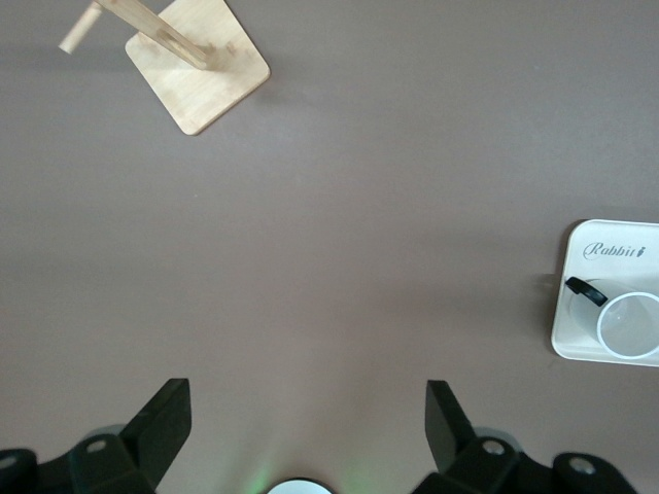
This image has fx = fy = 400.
The rack located at (202, 73) has a depth from the camera of 57.8 centimeters.
Measured from the camera, the cup located at (629, 324) is 58.3 centimeters away.
The camera is separated from the spot at (72, 369) by 69.5 centimeters.
The range from the camera to the spot at (9, 197) is 64.5 centimeters.
From where the picture was taken, the spot at (617, 400) is about 63.9 centimeters away.
Seen from the camera, the spot at (164, 247) lies at a depth of 64.3 centimeters.
The rack located at (202, 73) and the cup located at (629, 324) are 72.8 centimeters apart.
Taking depth into account, the spot at (164, 247) and the spot at (9, 197) are 26.8 centimeters apart.
